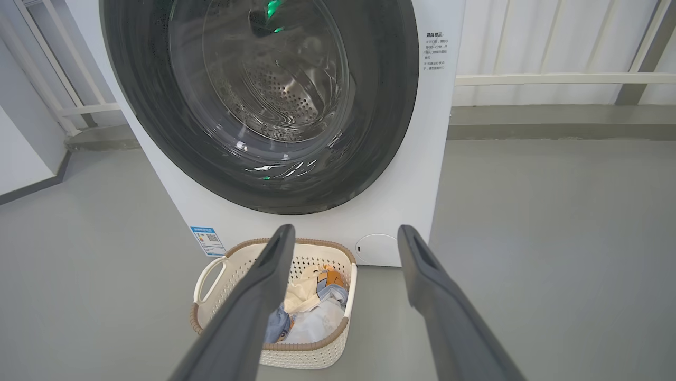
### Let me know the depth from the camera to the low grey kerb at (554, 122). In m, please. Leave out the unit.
1.050

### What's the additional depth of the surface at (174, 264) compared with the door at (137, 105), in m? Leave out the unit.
0.296

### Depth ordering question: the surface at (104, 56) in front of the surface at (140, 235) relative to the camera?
yes

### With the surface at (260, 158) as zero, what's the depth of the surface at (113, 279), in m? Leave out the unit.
0.199

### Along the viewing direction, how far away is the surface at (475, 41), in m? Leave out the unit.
1.043

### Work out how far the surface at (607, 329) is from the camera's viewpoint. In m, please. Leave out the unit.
0.451

